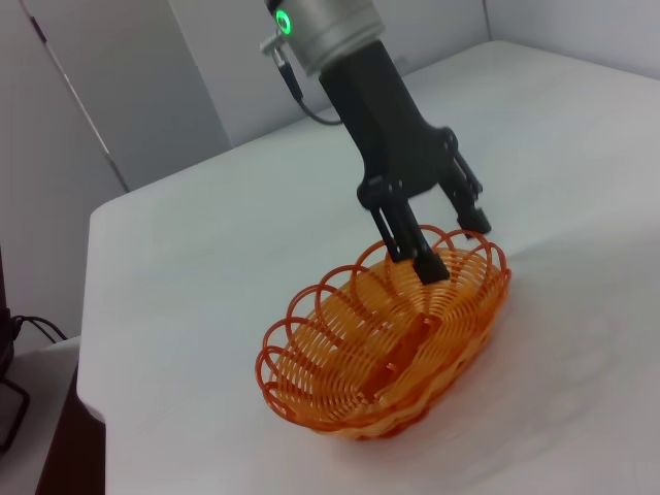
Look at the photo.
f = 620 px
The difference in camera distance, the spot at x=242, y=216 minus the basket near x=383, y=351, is 249 millimetres.
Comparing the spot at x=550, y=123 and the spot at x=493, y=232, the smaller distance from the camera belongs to the spot at x=493, y=232.
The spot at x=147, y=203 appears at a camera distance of 778 millimetres.
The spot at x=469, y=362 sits 381 millimetres from the camera.
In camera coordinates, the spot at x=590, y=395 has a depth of 333 millimetres.
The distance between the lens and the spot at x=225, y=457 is 381 millimetres.
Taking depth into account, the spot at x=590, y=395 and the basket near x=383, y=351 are 129 millimetres apart.
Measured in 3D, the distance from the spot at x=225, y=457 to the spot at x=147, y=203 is 467 millimetres.
